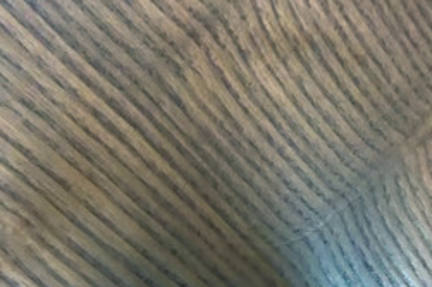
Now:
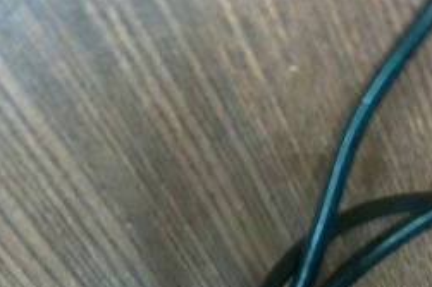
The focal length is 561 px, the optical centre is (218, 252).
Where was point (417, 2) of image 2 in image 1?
out of view
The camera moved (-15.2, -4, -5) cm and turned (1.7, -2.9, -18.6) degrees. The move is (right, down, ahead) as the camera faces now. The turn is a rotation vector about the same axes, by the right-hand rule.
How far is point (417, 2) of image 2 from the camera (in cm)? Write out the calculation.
Same point in image 1: out of view, so can't triangulate
Depth by eye: about 9.0 cm
